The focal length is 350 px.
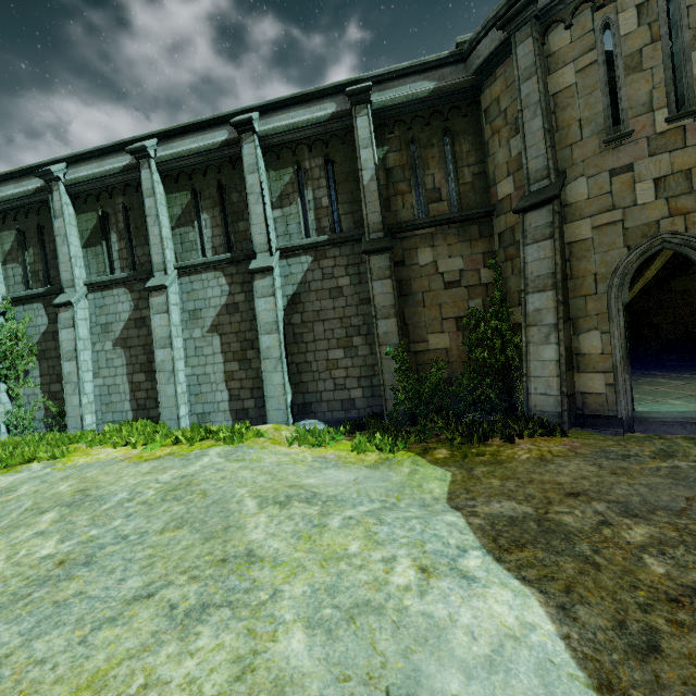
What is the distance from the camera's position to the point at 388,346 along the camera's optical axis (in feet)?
31.3

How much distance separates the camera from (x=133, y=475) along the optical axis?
6992mm

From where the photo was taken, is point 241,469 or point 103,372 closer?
point 241,469

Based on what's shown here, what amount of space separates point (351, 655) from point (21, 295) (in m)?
16.7

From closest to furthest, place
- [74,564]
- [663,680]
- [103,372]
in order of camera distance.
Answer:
[663,680], [74,564], [103,372]

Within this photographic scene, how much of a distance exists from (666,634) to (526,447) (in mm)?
4506

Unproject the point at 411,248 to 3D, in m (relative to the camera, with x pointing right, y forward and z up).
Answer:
(1.92, 10.51, 3.00)

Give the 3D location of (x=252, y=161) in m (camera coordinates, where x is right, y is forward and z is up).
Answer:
(-2.98, 10.89, 5.84)

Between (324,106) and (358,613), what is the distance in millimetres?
12471

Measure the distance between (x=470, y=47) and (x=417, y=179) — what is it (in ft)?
15.0

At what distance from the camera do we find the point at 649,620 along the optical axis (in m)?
2.77

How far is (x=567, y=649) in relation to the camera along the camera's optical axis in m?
2.55

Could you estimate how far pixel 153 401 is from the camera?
39.3 ft

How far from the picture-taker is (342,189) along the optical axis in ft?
35.6

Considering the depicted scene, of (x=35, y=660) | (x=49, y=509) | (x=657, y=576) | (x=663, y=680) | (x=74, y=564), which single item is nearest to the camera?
(x=663, y=680)

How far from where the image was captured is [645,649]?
2555 millimetres

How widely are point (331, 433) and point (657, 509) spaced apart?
6.51 metres

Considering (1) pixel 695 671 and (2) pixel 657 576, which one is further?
(2) pixel 657 576

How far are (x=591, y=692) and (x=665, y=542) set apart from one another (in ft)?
7.82

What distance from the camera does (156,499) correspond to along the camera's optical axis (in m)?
5.63

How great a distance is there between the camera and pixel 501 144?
9461mm

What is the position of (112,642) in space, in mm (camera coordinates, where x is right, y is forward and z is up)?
(-1913, 2828, -2391)

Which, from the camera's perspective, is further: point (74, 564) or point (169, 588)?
point (74, 564)
